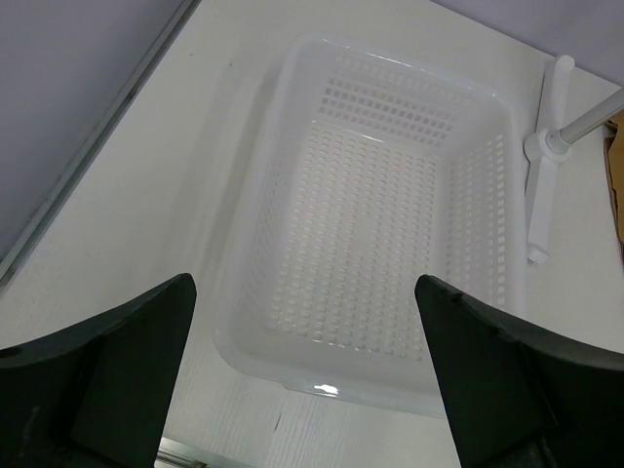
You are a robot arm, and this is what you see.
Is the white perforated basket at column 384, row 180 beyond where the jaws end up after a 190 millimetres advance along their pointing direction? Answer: Yep
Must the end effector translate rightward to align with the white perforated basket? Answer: Yep
